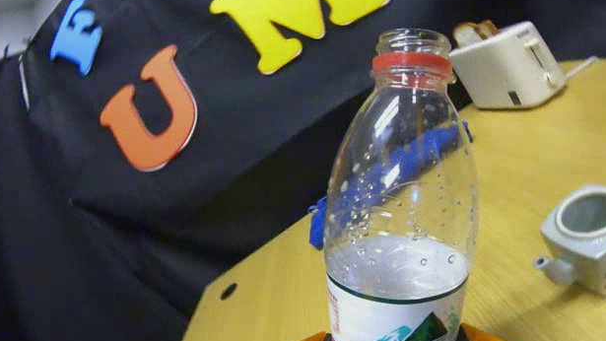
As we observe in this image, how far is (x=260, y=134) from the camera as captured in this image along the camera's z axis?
74.4cm

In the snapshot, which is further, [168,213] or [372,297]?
[168,213]

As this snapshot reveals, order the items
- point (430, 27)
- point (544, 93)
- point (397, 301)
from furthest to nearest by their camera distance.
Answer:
point (430, 27)
point (544, 93)
point (397, 301)

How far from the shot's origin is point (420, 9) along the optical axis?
649 mm

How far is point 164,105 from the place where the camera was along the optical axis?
76.7 centimetres

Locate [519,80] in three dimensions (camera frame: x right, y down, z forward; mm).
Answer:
(333, -181, 403)

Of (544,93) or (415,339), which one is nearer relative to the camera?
(415,339)

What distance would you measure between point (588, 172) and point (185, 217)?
2.788 feet

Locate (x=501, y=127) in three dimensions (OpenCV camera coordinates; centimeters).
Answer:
(33.2, -9.5, 46.0)

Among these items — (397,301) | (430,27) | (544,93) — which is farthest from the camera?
(430,27)

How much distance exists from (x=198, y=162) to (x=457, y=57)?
0.641 metres

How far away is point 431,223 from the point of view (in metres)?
0.093

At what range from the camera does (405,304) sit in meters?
0.091

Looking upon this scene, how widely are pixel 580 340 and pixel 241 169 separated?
0.739 m

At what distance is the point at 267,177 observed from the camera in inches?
30.28

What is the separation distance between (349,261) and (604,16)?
36.68 inches

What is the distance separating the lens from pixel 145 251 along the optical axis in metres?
0.829

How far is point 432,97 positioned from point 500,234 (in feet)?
0.773

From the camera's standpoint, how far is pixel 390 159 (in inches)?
3.87

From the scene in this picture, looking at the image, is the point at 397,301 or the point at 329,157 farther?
the point at 329,157

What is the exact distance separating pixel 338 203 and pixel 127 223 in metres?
0.901

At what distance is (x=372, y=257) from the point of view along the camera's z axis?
9.7cm

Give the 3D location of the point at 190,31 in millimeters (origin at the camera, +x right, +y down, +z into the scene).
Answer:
(-320, -411, 721)
